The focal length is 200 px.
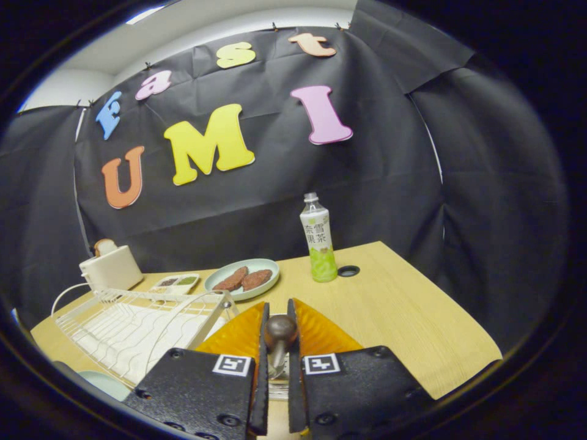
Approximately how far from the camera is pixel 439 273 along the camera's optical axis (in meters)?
0.673

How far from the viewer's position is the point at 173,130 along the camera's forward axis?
0.607 m

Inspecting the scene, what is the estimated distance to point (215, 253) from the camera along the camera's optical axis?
68.9 centimetres

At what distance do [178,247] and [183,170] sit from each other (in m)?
0.353

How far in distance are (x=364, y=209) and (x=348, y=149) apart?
0.251 m

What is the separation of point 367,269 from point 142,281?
0.750 meters

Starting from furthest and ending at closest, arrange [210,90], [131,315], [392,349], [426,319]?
1. [210,90]
2. [131,315]
3. [426,319]
4. [392,349]

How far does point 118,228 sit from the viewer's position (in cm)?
65.9

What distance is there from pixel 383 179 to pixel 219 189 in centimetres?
58.8

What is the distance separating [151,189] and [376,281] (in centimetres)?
85.0

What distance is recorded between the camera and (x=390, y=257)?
17.61 inches

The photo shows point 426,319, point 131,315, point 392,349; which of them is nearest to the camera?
point 392,349

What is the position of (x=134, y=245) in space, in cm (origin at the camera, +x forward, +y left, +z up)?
(67.7, 72.2, -12.9)

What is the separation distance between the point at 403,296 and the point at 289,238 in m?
0.463

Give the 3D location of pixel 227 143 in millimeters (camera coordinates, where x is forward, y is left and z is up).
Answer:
(628, 230, 315)

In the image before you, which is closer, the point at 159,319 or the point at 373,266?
the point at 159,319

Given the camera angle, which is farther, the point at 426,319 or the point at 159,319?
the point at 159,319

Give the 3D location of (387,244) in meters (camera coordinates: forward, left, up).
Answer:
(0.690, -0.361, -0.106)

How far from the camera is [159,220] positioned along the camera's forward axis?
665mm

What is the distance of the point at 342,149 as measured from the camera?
24.99 inches

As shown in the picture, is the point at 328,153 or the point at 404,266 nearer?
the point at 404,266

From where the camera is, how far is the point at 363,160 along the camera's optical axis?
2.101 ft

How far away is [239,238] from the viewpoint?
68.2cm
